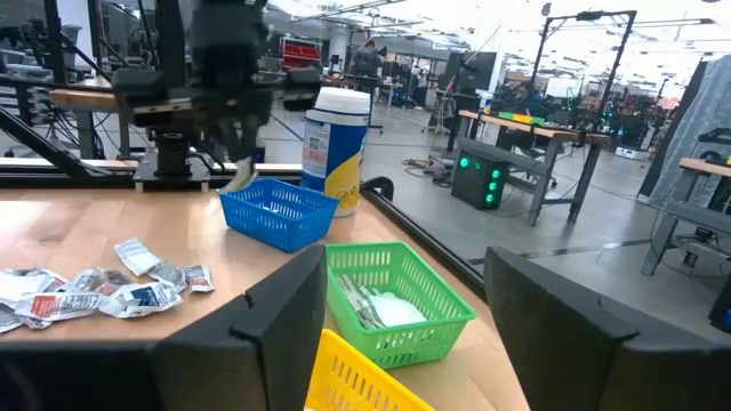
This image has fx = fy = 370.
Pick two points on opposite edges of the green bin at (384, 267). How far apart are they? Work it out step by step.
Real size ≈ 16.7 cm
Opposite edges: (327, 245), (444, 356)
Size in the image = √((444 − 327)² + (356 − 245)²) = 161 px
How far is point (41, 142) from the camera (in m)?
0.615
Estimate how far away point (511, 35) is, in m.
4.130
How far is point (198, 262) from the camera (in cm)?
47.4
